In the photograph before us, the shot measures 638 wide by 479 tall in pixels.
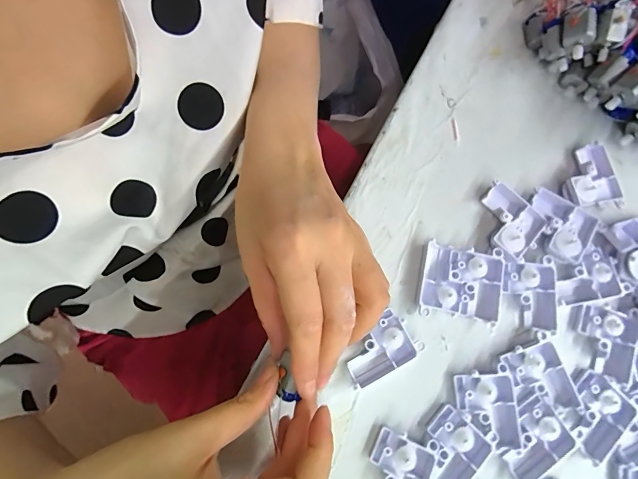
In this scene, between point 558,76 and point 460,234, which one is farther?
point 558,76

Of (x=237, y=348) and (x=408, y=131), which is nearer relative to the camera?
(x=408, y=131)

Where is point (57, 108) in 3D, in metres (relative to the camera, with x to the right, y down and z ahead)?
(-0.149, -0.074, 0.211)

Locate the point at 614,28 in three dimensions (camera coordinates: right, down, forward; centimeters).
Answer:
(20.6, -14.7, 25.9)

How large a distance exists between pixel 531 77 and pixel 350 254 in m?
0.237

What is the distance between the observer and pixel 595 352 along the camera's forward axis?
0.826 ft

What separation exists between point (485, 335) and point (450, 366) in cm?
3.3

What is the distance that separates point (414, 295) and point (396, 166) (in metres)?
0.097

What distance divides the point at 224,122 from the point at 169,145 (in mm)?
42

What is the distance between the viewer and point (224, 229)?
1.237ft

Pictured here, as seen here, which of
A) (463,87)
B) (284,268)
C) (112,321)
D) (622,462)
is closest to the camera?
(284,268)

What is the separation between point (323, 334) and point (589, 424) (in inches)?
7.37

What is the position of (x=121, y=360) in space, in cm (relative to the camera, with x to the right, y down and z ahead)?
(-20.9, 12.8, 39.2)

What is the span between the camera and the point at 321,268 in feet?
0.630

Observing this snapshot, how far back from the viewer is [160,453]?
7.02 inches

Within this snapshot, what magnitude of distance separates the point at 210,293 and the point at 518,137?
32.1 cm

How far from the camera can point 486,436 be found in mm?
231

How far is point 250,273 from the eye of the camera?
0.731 feet

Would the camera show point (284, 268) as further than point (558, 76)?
No

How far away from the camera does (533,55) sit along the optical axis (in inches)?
12.13

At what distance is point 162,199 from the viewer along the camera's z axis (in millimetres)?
266

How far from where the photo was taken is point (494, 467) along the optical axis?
23.4 centimetres

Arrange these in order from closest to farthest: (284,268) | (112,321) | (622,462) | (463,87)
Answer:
(284,268) → (622,462) → (463,87) → (112,321)
